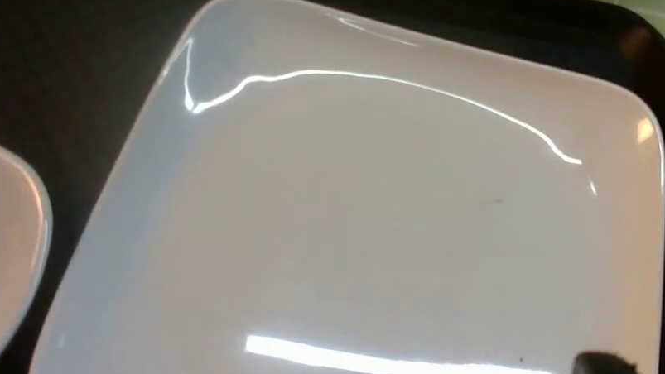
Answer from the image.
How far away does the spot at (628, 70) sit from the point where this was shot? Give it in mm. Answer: 398
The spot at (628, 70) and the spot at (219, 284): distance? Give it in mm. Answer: 244
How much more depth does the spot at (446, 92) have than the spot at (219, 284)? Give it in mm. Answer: 55
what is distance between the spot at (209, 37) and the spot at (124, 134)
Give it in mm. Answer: 62
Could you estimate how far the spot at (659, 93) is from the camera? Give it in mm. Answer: 374
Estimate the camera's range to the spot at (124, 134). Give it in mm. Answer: 361
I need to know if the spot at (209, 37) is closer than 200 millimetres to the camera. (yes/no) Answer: No
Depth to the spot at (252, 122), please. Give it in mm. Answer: 367
